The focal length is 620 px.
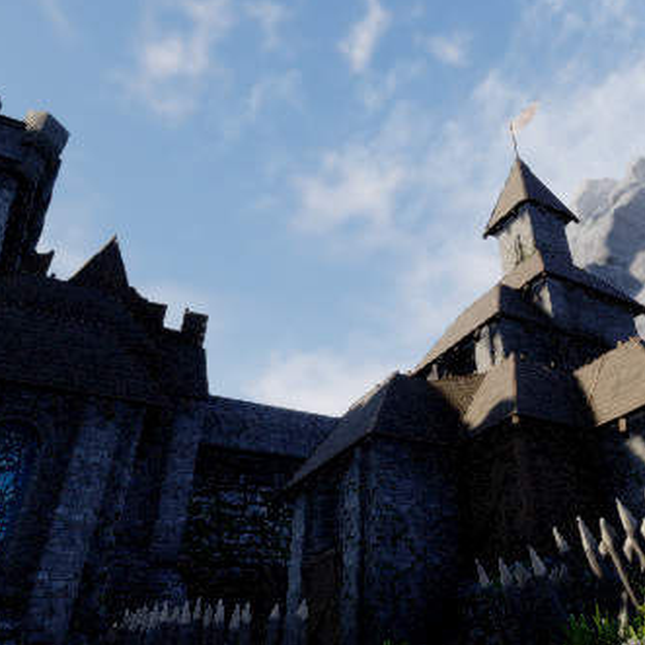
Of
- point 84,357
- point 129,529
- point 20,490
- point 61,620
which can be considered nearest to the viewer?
point 61,620

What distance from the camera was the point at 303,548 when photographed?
71.5 ft

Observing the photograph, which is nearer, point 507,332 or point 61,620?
point 61,620

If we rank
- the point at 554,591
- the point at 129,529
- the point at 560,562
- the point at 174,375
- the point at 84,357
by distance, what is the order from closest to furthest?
the point at 554,591
the point at 560,562
the point at 84,357
the point at 129,529
the point at 174,375

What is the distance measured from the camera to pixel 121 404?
19761 millimetres

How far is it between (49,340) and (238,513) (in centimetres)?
1550

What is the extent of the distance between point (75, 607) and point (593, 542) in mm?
12644

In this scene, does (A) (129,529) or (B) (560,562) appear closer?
(B) (560,562)

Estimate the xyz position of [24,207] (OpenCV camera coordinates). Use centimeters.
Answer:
(-1261, -530, 2989)

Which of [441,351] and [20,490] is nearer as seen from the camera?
[20,490]

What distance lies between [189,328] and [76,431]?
40.0 feet

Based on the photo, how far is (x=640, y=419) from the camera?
1729cm

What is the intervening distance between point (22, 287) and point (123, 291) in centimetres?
1386

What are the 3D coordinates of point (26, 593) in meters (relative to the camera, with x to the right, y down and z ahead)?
(-6.61, 6.14, 17.28)

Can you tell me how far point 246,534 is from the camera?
32.7 metres

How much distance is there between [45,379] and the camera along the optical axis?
19.1 metres

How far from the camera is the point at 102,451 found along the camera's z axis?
19.0 m

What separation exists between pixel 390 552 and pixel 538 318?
40.3 feet

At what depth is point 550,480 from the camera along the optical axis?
17.4 metres

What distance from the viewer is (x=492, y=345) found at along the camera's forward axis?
24.7 metres

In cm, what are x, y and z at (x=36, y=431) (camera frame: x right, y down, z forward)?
(-730, 269, 1894)

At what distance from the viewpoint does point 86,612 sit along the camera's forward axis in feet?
57.6

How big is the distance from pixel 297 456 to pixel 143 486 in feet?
35.6
